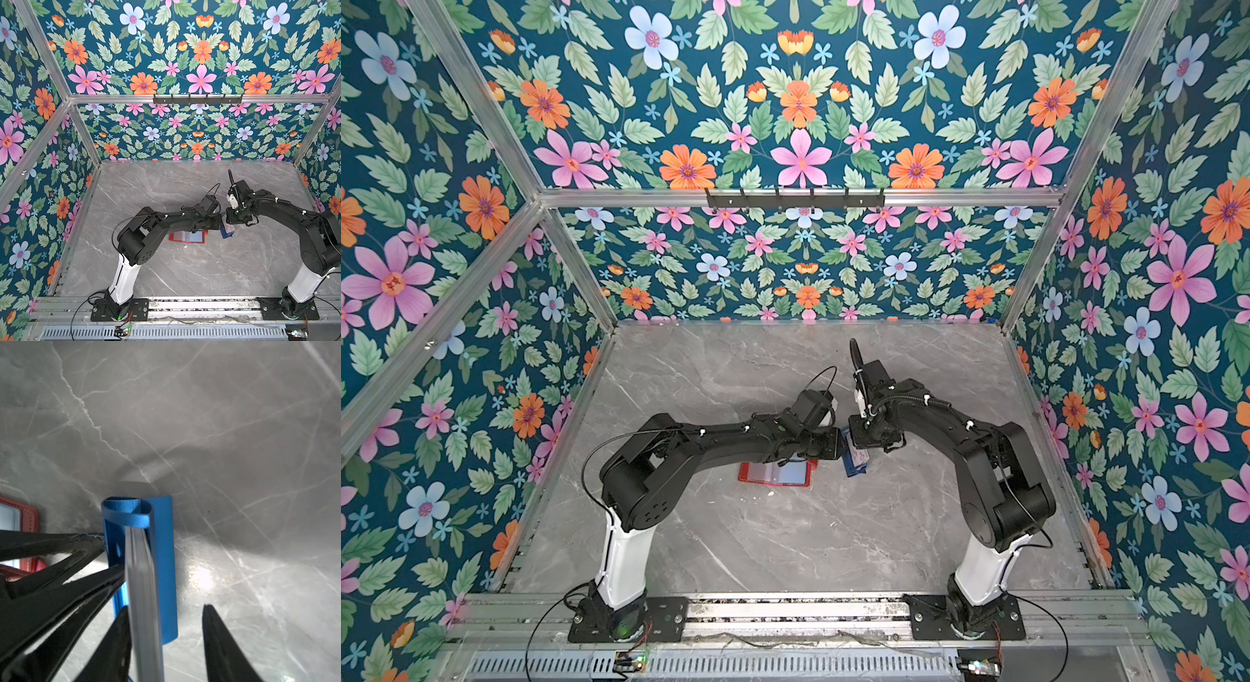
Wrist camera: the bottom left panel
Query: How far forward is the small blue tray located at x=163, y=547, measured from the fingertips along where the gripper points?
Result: Looks like 1.6 inches.
